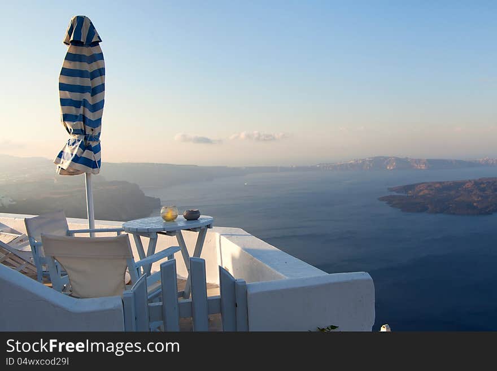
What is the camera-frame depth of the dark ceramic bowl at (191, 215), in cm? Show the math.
Edge pixels: (182, 215), (200, 214)
Actual size parallel to the image plane ≈ 14.2 cm
Size in the image = √((200 - 182)² + (215 - 214)²) = 18 px
Focal length ≈ 360 px
Distance from the camera = focal length × actual size / size in the image = 360 × 14.2 / 18 = 284.0 cm
